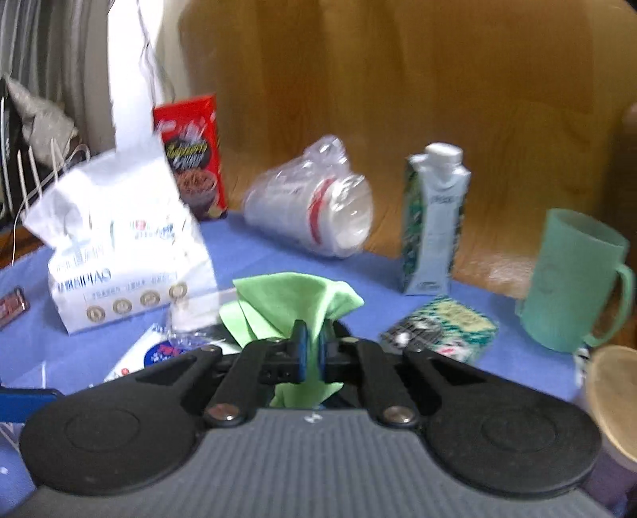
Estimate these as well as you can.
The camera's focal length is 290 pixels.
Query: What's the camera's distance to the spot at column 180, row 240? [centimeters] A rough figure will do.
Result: 24
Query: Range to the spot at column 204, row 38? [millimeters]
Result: 421
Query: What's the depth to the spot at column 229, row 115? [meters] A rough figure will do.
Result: 0.47
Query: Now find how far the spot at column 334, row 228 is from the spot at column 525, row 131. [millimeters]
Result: 228
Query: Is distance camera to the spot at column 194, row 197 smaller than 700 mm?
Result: yep
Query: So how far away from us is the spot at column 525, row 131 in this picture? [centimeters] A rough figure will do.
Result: 22
